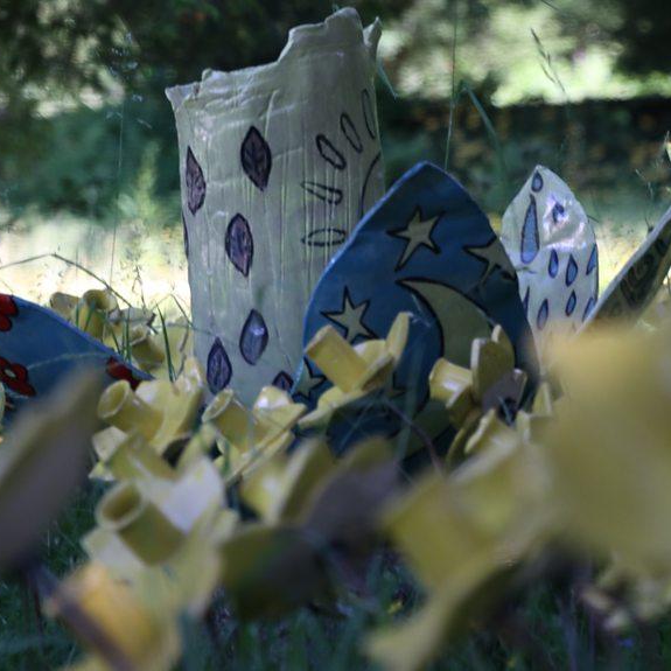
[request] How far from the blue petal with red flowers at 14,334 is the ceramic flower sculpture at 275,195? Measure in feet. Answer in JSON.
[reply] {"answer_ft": 0.8}
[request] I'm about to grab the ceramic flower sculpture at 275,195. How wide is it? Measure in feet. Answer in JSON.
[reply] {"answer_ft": 0.5}
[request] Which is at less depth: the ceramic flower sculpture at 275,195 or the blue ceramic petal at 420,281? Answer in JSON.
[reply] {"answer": "blue ceramic petal"}
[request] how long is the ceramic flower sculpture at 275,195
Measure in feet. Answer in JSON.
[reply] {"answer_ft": 1.0}
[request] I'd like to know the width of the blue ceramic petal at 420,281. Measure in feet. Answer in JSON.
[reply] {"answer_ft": 0.5}
